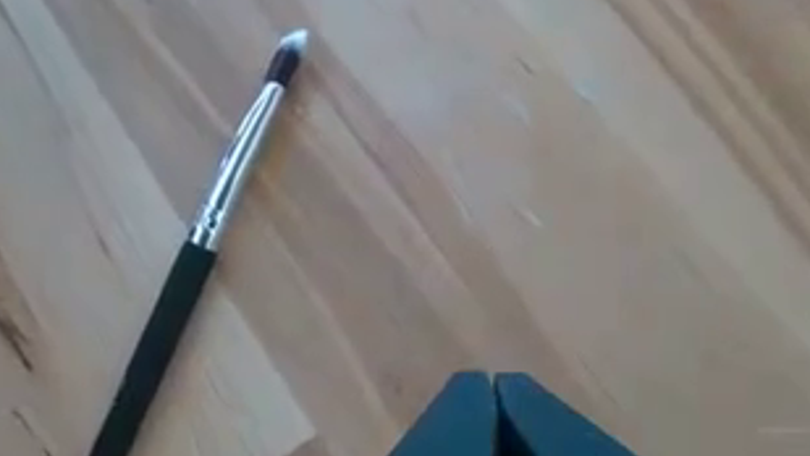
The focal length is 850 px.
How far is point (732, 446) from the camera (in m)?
0.16
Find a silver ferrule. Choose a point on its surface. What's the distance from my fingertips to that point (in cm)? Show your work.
Where the fingertips would meet: pixel (500, 407), depth ≈ 10.9 cm
Silver ferrule: pixel (258, 121), depth ≈ 19.2 cm
Forward = object depth − fingertip depth = 19.2 − 10.9 = 8.3 cm
Right of the fingertips ≈ -4.7 cm
Down from the fingertips ≈ -5.0 cm
Distance = √(forward² + right² + down²) = √(8.3² + (-4.7)² + (-5.0)²) = 10.8 cm
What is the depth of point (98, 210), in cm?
20.4
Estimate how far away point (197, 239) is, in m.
0.19
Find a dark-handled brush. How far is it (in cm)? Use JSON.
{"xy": [176, 305], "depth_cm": 18.9}
